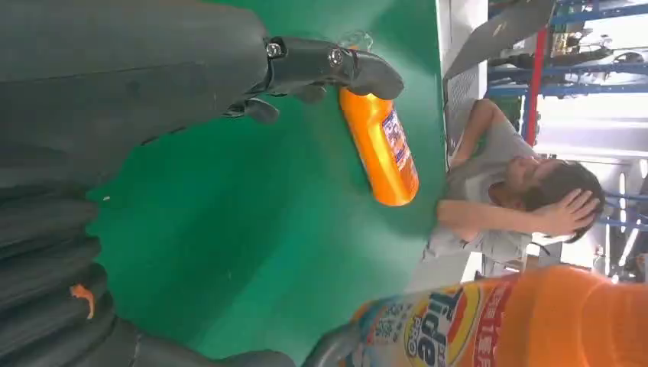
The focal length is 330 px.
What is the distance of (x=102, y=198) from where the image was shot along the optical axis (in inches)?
9.55

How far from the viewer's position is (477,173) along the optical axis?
91.6 centimetres

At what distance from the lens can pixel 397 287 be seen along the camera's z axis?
0.750m

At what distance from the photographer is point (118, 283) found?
26.1cm

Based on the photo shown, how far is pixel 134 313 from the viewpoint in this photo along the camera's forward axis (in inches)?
10.85

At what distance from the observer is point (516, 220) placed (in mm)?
814

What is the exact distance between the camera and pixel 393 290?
28.72 inches
